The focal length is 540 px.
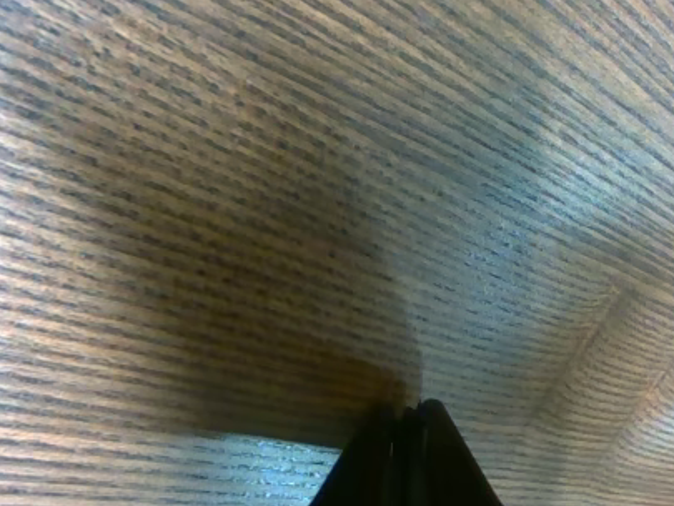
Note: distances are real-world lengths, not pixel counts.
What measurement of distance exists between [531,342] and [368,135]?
5.7cm

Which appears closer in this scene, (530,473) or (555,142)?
(555,142)

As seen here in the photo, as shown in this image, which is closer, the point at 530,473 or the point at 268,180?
the point at 268,180

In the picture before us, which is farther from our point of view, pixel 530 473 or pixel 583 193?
pixel 530 473

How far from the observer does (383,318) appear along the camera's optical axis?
0.088m

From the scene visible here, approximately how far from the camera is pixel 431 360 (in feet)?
0.316

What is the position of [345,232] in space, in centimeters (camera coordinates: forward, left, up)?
(7.9, -0.1, 0.3)

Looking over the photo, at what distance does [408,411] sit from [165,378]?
0.139ft

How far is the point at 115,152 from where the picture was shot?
2.54 inches

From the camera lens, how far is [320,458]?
0.096 metres

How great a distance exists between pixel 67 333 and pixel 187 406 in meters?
0.020

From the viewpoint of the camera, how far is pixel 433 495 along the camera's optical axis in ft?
0.206

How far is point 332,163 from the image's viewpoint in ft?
0.243

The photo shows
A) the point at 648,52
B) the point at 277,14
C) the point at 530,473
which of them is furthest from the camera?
the point at 530,473

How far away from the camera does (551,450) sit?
124 millimetres

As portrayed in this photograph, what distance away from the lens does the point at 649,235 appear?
10.4cm

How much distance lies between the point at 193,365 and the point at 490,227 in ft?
0.165

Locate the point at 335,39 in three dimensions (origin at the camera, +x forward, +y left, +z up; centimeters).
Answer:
(6.7, 0.0, 2.7)

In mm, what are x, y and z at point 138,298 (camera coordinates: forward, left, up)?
(73, 25, -6)

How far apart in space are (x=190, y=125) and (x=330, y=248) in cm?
2.6

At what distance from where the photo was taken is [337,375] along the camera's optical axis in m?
0.090

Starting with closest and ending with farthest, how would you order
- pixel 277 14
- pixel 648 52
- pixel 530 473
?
pixel 277 14 → pixel 648 52 → pixel 530 473

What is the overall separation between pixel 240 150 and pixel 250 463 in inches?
2.04
